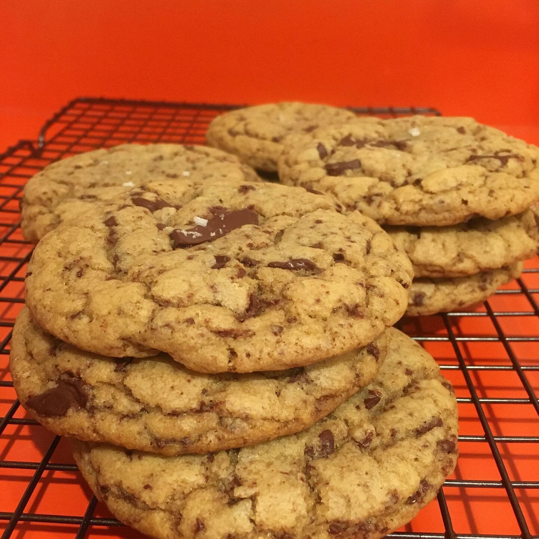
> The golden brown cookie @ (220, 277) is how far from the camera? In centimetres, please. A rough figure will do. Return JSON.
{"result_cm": 19}
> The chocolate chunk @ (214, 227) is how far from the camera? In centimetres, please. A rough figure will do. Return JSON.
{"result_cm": 21}
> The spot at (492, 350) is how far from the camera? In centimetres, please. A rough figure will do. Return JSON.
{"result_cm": 26}
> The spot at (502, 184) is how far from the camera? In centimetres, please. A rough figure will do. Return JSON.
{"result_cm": 23}
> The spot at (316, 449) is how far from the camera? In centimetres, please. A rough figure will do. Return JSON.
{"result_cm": 19}
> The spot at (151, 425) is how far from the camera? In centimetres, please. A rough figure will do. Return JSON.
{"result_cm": 18}
